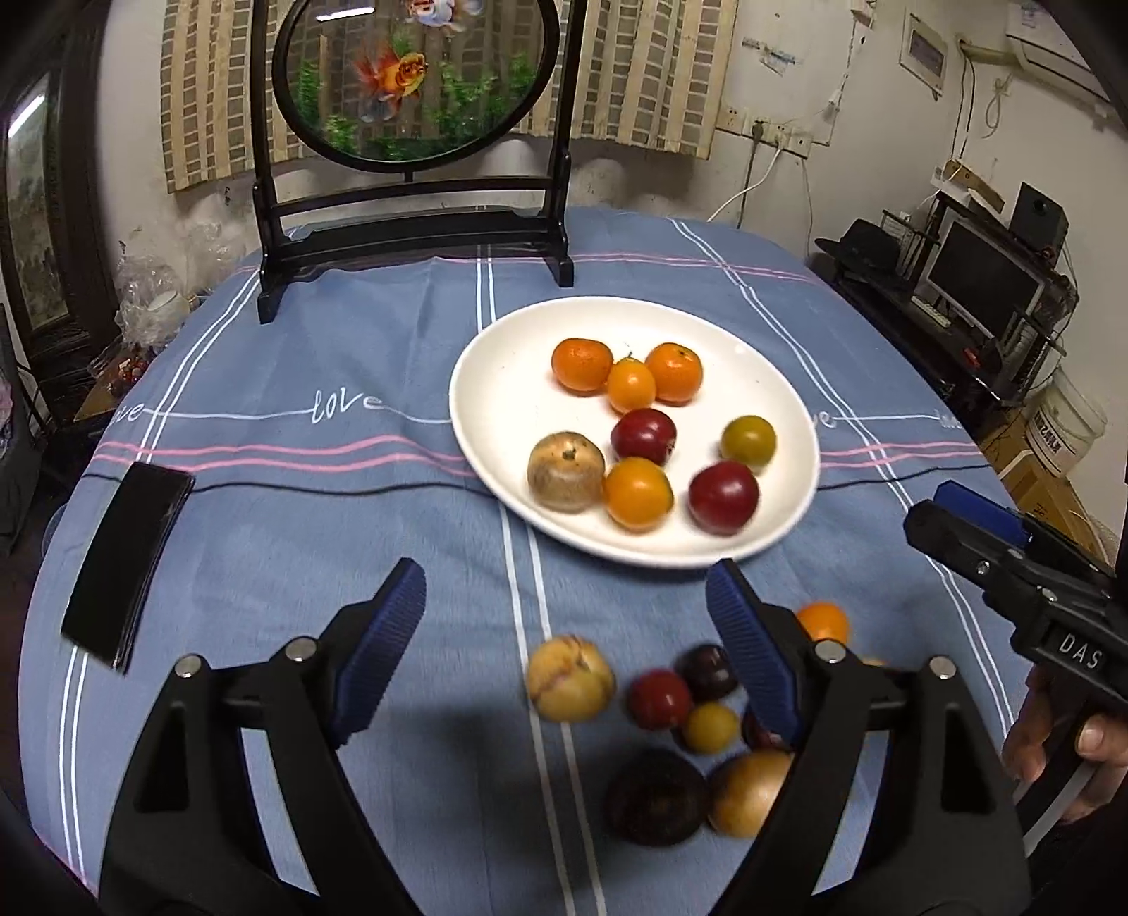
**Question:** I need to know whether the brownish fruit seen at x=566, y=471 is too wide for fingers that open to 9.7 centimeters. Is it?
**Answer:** no

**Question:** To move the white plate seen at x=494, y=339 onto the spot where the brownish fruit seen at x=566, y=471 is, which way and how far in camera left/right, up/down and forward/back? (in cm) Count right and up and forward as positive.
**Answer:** [5, -9, -9]

